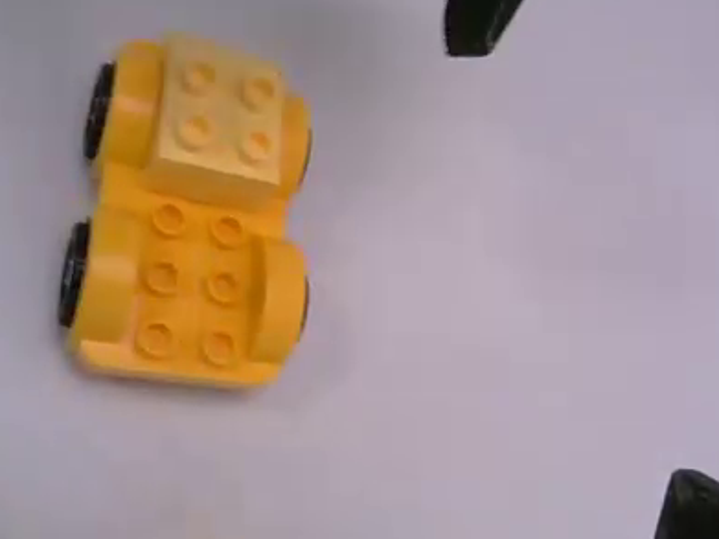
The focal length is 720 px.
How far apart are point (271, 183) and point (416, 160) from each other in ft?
0.30

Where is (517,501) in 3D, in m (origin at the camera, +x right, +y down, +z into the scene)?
(0.050, 0.073, 0.233)

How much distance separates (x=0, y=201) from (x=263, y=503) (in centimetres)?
10.7

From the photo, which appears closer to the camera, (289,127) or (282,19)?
(289,127)

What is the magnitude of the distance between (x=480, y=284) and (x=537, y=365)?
34 mm

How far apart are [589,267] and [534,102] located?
0.07m

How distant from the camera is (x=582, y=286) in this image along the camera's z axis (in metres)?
0.28

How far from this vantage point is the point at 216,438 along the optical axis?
193 mm

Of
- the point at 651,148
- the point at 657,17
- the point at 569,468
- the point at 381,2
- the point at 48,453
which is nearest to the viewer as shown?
the point at 48,453

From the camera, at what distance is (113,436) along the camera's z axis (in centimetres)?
18.0

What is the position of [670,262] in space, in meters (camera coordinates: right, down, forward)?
(0.129, -0.003, 0.310)

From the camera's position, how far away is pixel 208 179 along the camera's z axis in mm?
179

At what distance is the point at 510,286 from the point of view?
262mm

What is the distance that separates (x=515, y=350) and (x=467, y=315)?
2.2 cm

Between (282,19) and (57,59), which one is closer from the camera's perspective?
(57,59)

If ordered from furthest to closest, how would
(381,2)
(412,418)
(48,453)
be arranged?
1. (381,2)
2. (412,418)
3. (48,453)

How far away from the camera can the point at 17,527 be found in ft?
0.54

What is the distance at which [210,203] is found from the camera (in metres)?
0.19

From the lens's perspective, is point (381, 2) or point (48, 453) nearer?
point (48, 453)

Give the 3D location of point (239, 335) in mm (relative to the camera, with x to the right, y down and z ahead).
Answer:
(-31, 17, 183)

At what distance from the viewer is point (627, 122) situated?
32.8cm

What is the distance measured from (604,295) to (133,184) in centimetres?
18.5

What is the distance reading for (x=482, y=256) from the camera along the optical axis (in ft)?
0.85
